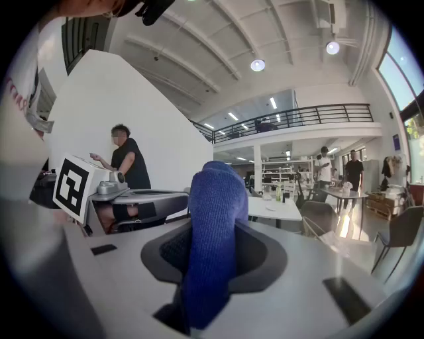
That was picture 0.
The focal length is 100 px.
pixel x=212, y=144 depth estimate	17.6 feet.
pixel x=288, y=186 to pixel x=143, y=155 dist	12.5 feet.
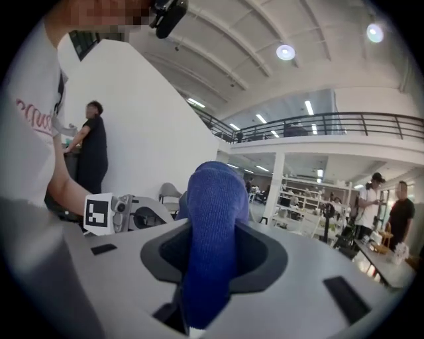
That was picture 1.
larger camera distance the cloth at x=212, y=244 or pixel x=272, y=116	Pixel x=272, y=116.
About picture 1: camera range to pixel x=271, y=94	11.2 feet.
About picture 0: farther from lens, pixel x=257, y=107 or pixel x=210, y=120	Pixel x=210, y=120.
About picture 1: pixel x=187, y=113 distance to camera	6.6 feet.
